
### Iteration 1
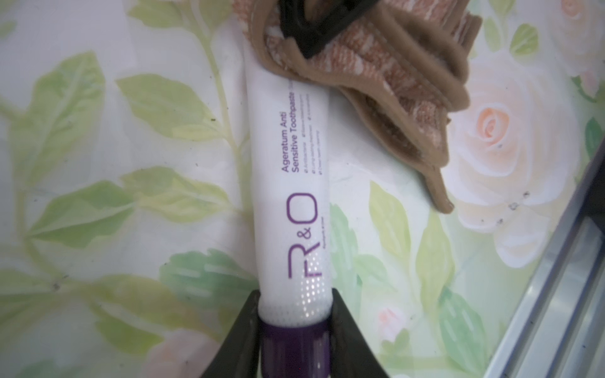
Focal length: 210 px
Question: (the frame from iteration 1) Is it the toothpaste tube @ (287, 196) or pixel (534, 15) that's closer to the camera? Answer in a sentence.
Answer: Of the toothpaste tube @ (287, 196) and pixel (534, 15), the camera is closer to the toothpaste tube @ (287, 196).

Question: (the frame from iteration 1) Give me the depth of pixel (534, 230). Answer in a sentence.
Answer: From the lens, pixel (534, 230) is about 140 mm away.


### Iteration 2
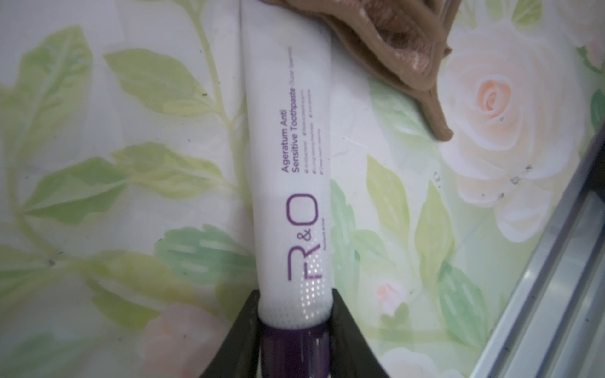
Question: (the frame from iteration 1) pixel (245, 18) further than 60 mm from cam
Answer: Yes

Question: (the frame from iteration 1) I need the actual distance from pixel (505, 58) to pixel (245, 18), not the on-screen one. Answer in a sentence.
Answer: The straight-line distance between pixel (505, 58) and pixel (245, 18) is 183 mm.

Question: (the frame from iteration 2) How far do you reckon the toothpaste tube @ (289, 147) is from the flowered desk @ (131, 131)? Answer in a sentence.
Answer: Taking depth into account, the toothpaste tube @ (289, 147) and the flowered desk @ (131, 131) are 69 mm apart.

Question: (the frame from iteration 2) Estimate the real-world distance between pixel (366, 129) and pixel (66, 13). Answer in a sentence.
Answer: The distance of pixel (366, 129) from pixel (66, 13) is about 145 mm.

